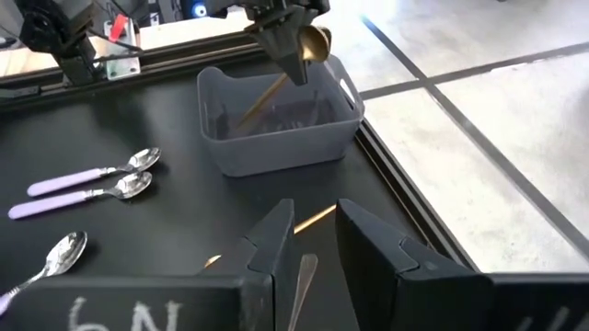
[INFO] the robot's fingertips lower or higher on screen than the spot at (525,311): higher
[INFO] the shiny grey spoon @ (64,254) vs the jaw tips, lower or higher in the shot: lower
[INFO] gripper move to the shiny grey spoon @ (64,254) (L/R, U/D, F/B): left: 25.3 cm; down: 14.6 cm; forward: 16.4 cm
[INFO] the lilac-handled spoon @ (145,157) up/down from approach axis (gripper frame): down: 7.6 cm
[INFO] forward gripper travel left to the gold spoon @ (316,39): 23.2 cm
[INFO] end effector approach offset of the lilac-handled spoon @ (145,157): 27.4 cm
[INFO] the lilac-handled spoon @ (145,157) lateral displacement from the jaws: left: 20.4 cm
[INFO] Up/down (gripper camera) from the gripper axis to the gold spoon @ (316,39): up
